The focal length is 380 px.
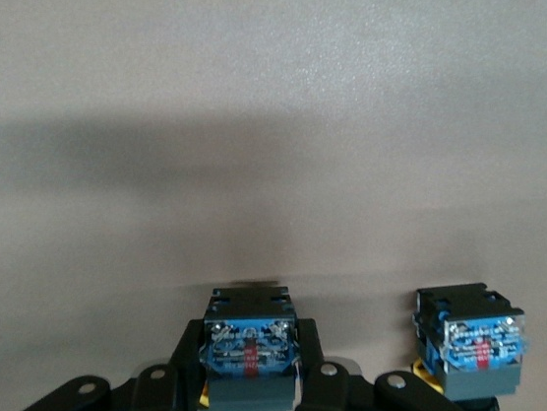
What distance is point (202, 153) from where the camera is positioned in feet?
0.505

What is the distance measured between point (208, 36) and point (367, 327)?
0.144 metres

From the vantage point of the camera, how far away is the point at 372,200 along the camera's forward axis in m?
0.162

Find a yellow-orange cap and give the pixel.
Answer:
(429, 376)

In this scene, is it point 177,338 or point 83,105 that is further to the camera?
point 177,338

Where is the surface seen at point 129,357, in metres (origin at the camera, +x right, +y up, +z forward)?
(-0.067, -0.070, 0.176)

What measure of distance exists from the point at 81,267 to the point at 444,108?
0.167m

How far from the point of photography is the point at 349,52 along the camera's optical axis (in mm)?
146

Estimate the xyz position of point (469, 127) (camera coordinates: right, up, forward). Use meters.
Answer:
(0.082, 0.032, 0.156)

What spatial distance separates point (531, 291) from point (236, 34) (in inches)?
6.91

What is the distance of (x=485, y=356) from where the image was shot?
15.2 centimetres

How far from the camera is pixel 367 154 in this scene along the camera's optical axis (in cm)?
15.7

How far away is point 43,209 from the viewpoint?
156 millimetres

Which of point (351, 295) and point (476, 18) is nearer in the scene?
point (476, 18)

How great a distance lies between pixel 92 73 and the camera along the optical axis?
144mm

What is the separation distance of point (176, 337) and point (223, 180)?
77mm

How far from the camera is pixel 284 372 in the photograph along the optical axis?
142 mm
